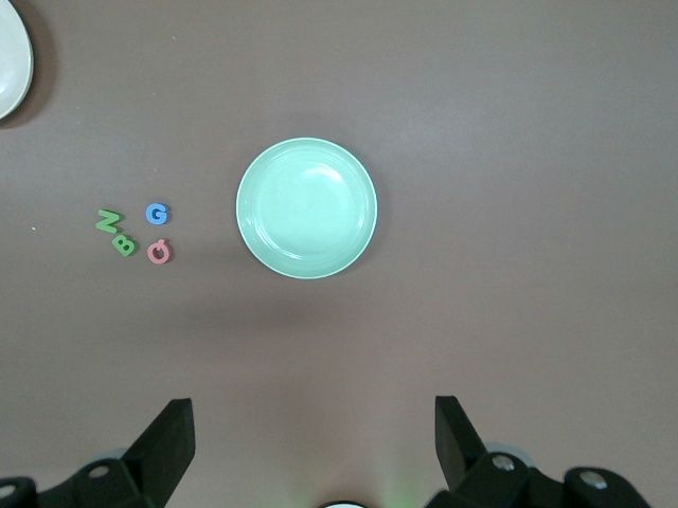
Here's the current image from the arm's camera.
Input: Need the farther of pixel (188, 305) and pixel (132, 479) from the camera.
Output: I think pixel (188, 305).
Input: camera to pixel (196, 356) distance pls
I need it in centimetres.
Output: 64.6 cm, roughly.
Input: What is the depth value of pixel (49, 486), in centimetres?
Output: Depth: 69.6 cm.
